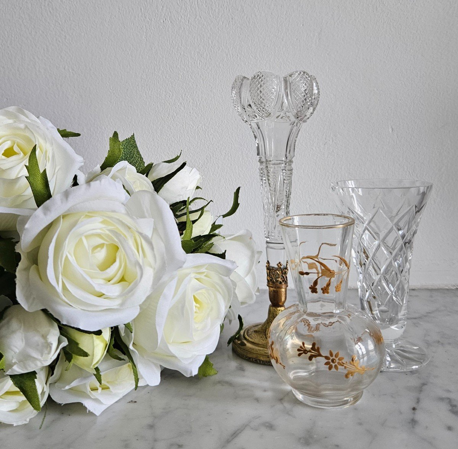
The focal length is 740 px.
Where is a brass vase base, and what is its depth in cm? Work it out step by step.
Pixel: (260, 330)
Opposite edges: (249, 359), (287, 262)
Size in pixels = √((287 - 249)² + (359 - 262)²) = 104 px
Real size ≈ 7.9 cm
Depth = focal length × real size / size in pixels = 740 × 7.9 / 104 = 56.2 cm
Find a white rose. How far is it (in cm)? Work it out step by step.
Pixel: (96, 253)
Opposite edges: (16, 289), (174, 220)
Size in pixels = √((174 - 16)² + (289 - 220)²) = 172 px
Real size ≈ 9.9 cm
Depth = focal length × real size / size in pixels = 740 × 9.9 / 172 = 42.6 cm
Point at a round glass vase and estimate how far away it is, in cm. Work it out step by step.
Pixel: (323, 317)
Opposite edges: (313, 214), (330, 407)
Size in pixels = √((330 - 313)² + (407 - 214)²) = 194 px
Real size ≈ 12.4 cm
Depth = focal length × real size / size in pixels = 740 × 12.4 / 194 = 47.3 cm
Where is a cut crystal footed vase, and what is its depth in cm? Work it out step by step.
Pixel: (275, 171)
Opposite edges: (263, 364), (277, 75)
Size in pixels = √((277 - 263)² + (364 - 75)²) = 289 px
Real size ≈ 21.2 cm
Depth = focal length × real size / size in pixels = 740 × 21.2 / 289 = 54.3 cm
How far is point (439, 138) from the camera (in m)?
0.676
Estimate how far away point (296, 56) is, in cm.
66.2
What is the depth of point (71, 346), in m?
0.448
